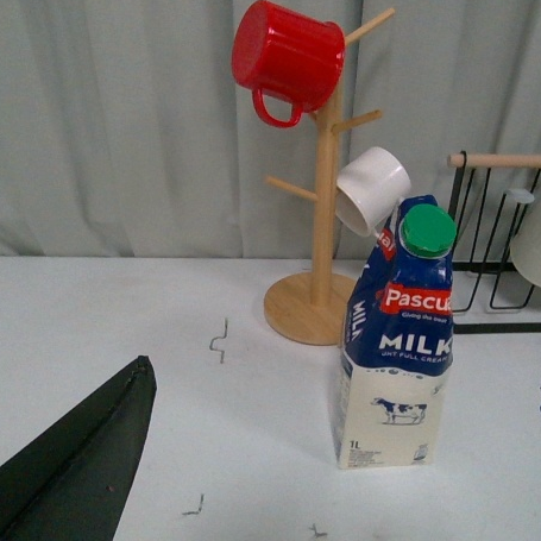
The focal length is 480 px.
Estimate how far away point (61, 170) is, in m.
0.541
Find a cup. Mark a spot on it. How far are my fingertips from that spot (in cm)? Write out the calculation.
Where the fingertips would meet: at (337, 363), depth ≈ 10.2 cm
Cup: at (287, 52), depth ≈ 35.2 cm
Ahead = object depth - fingertip depth = 35.2 - 10.2 = 25.0 cm
Right of the fingertips ≈ -1.6 cm
Down from the fingertips ≈ -17.8 cm
Distance = sqrt(ahead^2 + right^2 + down^2) = sqrt(25.0^2 + (-1.6)^2 + (-17.8)^2) = 30.7 cm
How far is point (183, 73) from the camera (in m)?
0.484
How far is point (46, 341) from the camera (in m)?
0.492
